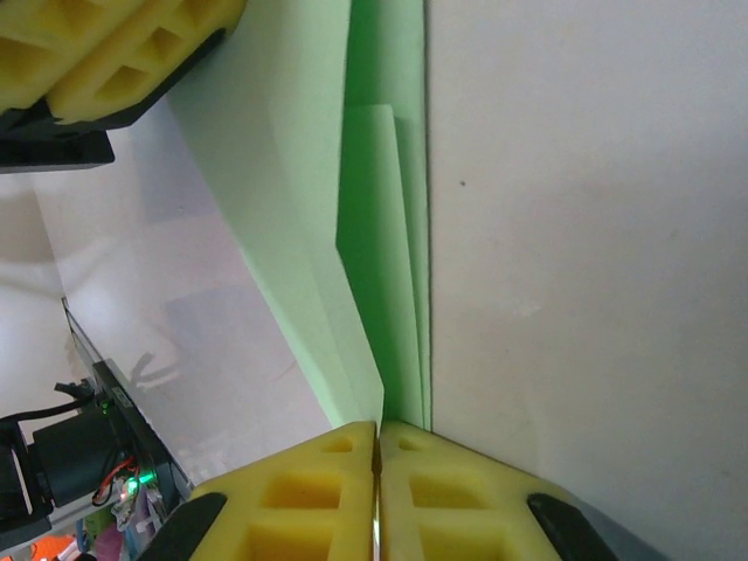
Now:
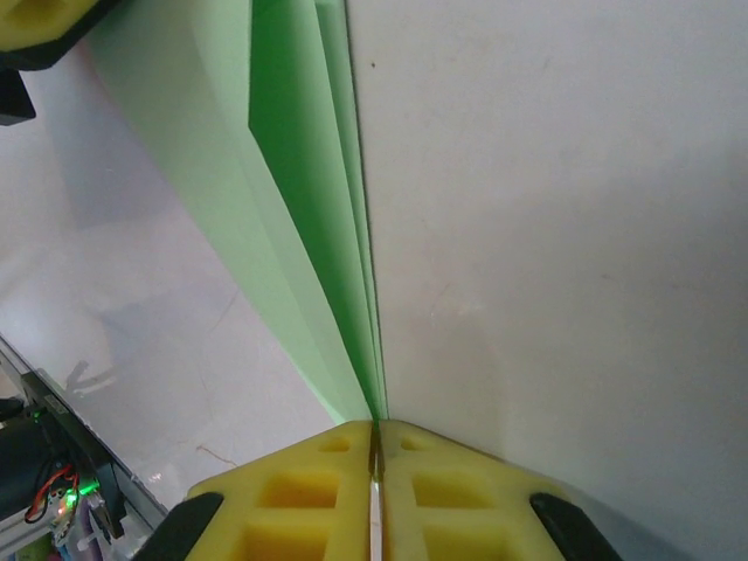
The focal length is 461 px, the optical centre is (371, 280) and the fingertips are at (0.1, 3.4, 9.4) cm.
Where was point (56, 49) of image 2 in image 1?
[138, 110]
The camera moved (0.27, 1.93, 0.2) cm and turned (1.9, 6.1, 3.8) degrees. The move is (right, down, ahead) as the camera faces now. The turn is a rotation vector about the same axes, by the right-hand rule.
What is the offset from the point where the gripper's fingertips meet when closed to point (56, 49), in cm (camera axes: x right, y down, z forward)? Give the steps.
Same point in image 1: (138, 110)
Lens distortion: small
Without the rotation = (138, 110) rotated by (-1.9, -6.1, -3.8) degrees = (65, 135)
Disparity in y = 135 - 49 = 86 px
Pixels from centre = 135 - 280 = -145 px
Depth = (focal length · move down - pixels from centre · move ahead) / disparity = (461 · 1.93 - (-145) · 0.2) / 86 = (889.73 - (-29)) / 86 = 918.73 / 86 = 10.7 cm
Right of the camera = (x - centre x) · depth / focal length = (56 - 371) · 10.7 / 461 = -7.3 cm
Down from the camera = (y - centre y) · depth / focal length = (49 - 280) · 10.7 / 461 = -5.4 cm
From the fingertips = (right, down, depth) - fingertips = (-7.3, -5.4, 10.7) - (0.1, 3.4, 9.4) = (-7.4, -8.8, 1.3) cm
Would closing now pinch that exact spot? no
